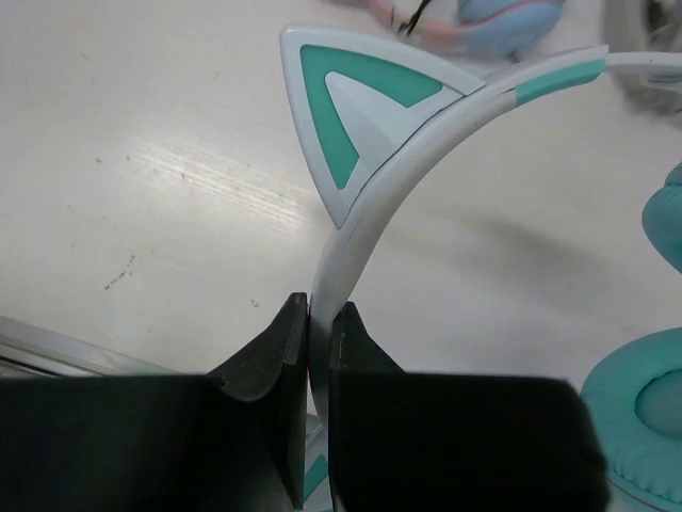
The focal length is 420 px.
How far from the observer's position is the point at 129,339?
381 millimetres

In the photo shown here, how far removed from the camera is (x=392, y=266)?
1.294 ft

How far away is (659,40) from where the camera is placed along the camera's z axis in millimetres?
376

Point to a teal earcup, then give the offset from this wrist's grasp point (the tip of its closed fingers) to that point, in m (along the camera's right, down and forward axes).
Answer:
(639, 437), offset (0.118, 0.050, 0.006)

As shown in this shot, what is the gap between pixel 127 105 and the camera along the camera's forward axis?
1.222 ft

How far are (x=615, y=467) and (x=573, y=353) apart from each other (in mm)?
283

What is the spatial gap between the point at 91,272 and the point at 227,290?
0.12 meters

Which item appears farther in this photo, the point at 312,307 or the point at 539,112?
the point at 539,112

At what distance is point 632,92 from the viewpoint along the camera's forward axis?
15.65 inches

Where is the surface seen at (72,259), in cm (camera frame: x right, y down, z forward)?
(-24.2, 0.0, 37.5)

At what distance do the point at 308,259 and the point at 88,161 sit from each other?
216mm

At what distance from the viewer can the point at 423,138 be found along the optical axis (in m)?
0.11

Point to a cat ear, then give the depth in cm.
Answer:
(357,117), 10.4 cm

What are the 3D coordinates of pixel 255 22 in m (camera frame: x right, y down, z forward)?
(-0.078, -0.215, 0.378)

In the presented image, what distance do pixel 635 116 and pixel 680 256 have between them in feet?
1.12

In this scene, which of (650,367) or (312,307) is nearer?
(312,307)

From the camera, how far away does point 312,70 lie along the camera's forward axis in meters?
0.10

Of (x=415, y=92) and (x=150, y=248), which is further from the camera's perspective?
(x=150, y=248)

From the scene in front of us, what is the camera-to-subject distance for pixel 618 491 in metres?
0.16
